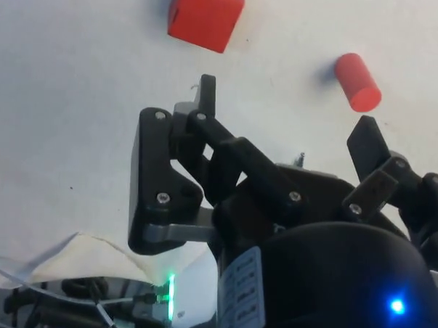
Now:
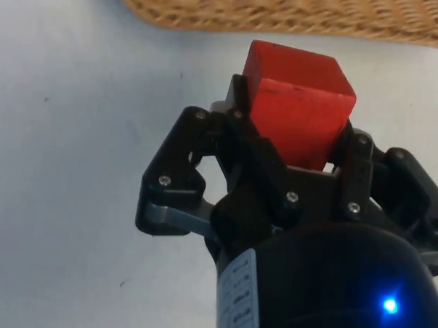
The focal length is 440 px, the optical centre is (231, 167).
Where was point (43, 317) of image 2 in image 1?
[99, 101]
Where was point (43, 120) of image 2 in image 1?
out of view
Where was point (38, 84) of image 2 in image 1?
out of view
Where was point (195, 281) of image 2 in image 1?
[263, 110]
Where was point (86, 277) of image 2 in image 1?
[161, 67]
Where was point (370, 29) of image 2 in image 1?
out of view
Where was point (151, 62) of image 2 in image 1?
out of view
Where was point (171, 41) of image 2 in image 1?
out of view
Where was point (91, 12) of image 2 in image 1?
out of view
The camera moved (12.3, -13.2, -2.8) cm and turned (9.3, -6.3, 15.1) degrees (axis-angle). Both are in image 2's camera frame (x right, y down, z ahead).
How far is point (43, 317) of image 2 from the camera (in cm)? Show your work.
In image 1: (99, 101)
Lens distortion: small
Corrected for the turn = (99, 101) rotated by (-9.3, 6.3, -15.1) degrees = (147, 202)
Shift in y = 202 − 317 = -115 px
Pixels from centre = 202 − 167 = 35 px
Depth = (focal length × move down − pixels from centre × move ahead) ÷ shift = (440 × (-13.2) − 35 × (-2.8)) ÷ (-115) = (-5808 − (-98)) ÷ (-115) = -5710 ÷ (-115) = 49.7 cm
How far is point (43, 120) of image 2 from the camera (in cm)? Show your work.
In image 1: out of view, so can't triangulate
Depth by eye ≈ 38.2 cm
